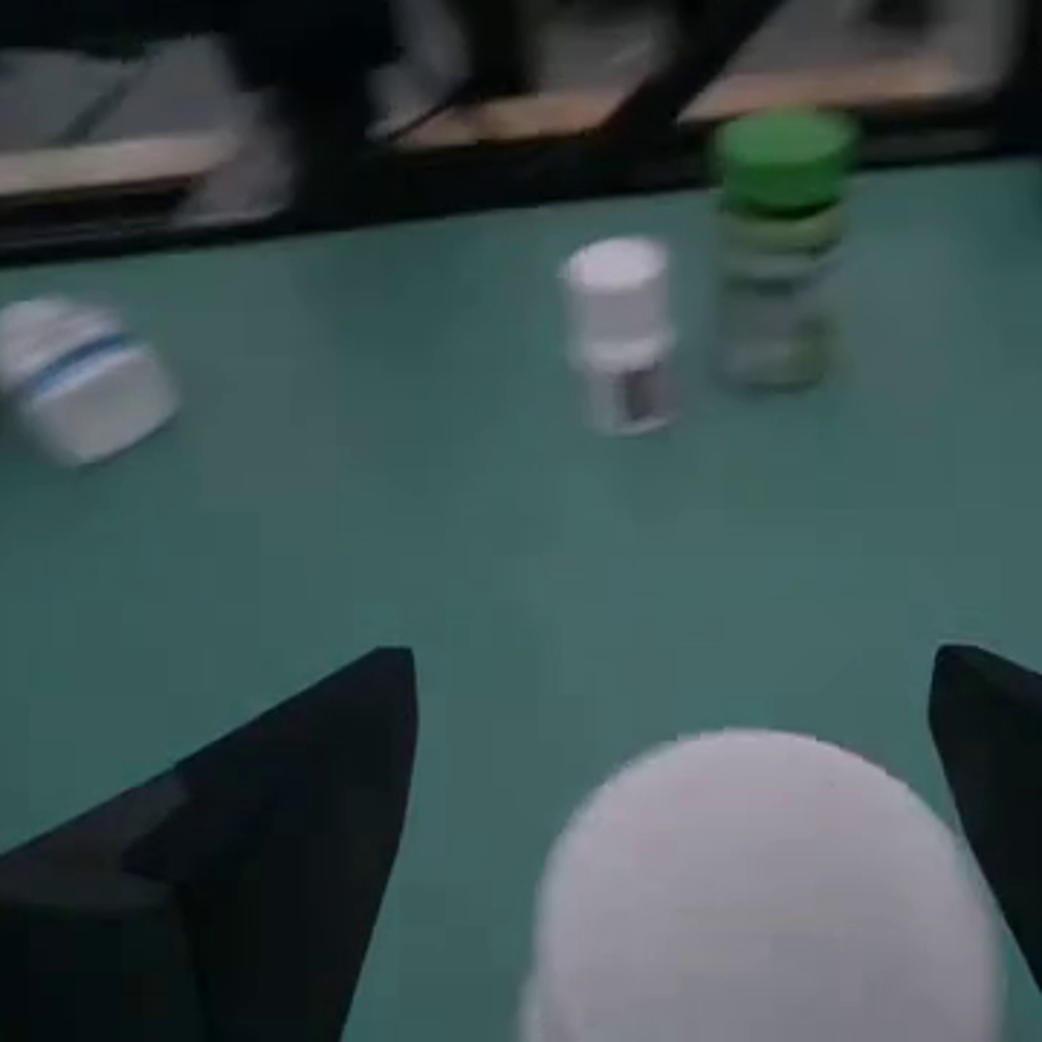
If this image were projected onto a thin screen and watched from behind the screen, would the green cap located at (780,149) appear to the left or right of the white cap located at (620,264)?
left
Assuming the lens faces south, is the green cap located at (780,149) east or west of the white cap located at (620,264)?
west
